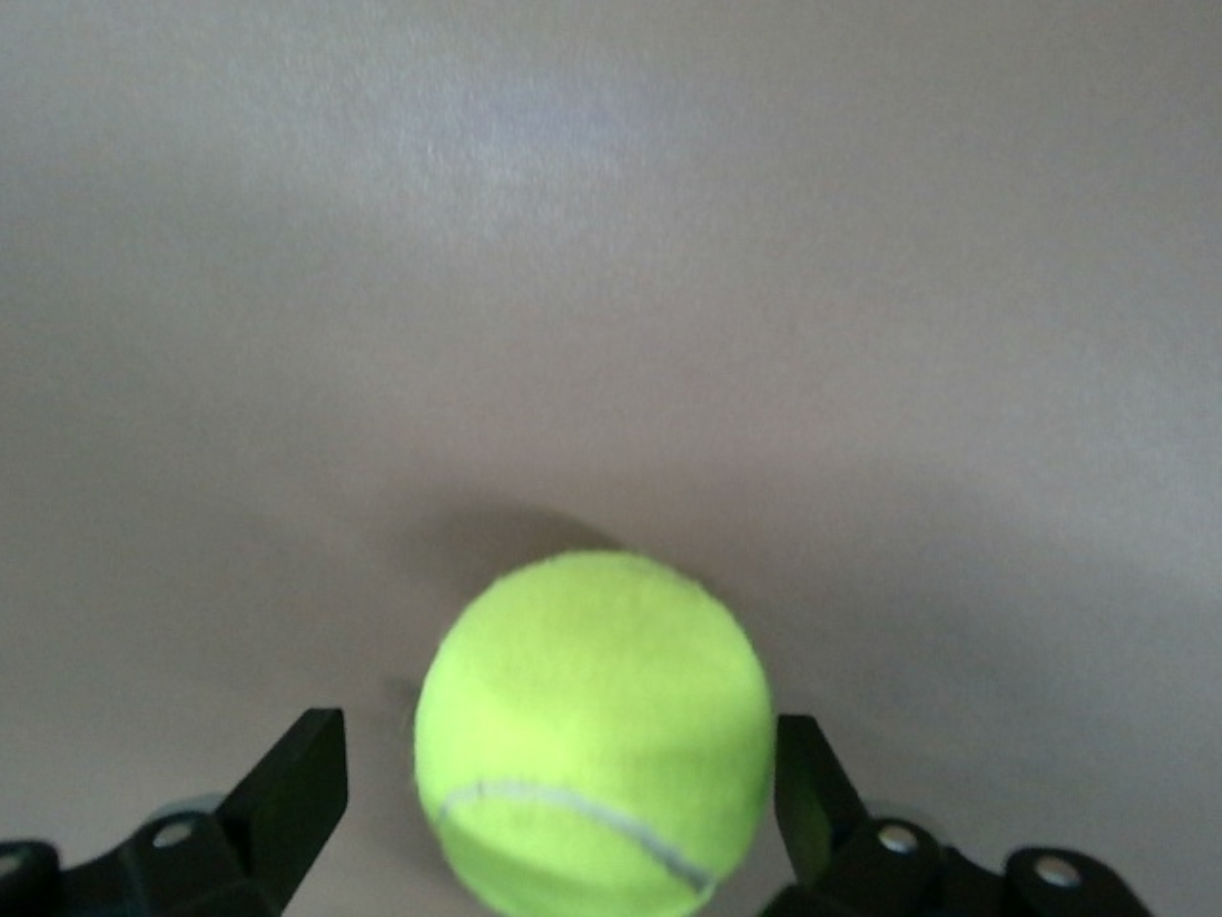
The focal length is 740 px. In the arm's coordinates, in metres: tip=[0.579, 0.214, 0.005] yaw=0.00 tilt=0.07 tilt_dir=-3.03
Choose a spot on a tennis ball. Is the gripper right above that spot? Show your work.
Tennis ball: pixel (594, 730)
Spot straight below the gripper: (567, 730)
Error right in the picture ≈ 0.010 m
Error up in the picture ≈ 0.021 m
Picture right, in the arm's axes = (cos(yaw), sin(yaw)) = (cos(0.00), sin(0.00)) = (1.000, 0.000)
Picture up, in the arm's axes = (-sin(yaw), cos(yaw)) = (0.000, 1.000)
Move = error right × picture right + error up × picture up = 0.010 × (1.000, 0.000) + 0.021 × (0.000, 1.000) = (0.010, 0.021) m
Goal = tip + move = (0.579, 0.214) + (0.010, 0.021) = (0.589, 0.235) m
Length of the move = √(0.010² + 0.021²) = 0.023 m
Lined up (within 0.02 m)? 0.023 ≥ 0.02, so no
